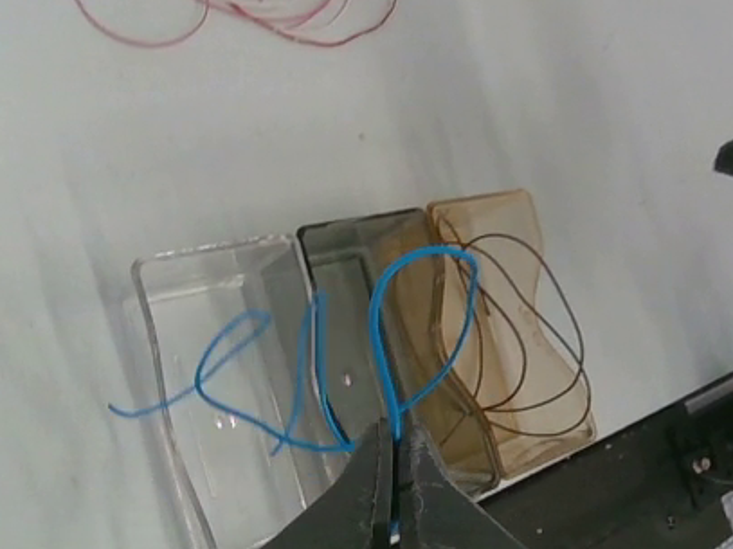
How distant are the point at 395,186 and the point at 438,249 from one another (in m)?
0.09

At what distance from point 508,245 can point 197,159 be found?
0.19 m

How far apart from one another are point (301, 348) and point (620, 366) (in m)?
0.27

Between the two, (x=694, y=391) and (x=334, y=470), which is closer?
(x=334, y=470)

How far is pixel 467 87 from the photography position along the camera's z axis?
1.703 feet

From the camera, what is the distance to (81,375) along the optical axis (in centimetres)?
34.8

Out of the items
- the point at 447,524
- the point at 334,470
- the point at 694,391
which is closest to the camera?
the point at 447,524

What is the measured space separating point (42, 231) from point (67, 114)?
0.06 meters

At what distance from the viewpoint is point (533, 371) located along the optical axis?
48.9 centimetres

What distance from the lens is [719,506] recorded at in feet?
1.79

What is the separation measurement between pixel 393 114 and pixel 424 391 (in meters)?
0.19

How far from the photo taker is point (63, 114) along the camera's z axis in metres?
0.38

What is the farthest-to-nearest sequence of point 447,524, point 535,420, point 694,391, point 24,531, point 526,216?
point 694,391 → point 535,420 → point 526,216 → point 24,531 → point 447,524

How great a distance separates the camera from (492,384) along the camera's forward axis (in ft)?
1.52

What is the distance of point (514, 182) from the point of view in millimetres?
521

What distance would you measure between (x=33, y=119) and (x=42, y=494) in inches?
7.24

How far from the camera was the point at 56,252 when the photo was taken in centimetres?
35.6

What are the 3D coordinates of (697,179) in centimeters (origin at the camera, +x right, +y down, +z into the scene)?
(30.3, -8.7, 63.6)

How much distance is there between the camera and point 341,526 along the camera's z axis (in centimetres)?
8.4

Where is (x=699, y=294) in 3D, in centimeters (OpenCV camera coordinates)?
(29.3, 1.7, 60.2)

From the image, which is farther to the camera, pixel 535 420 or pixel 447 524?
pixel 535 420

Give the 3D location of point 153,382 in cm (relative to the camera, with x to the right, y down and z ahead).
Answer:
(-10.9, 5.6, 36.4)
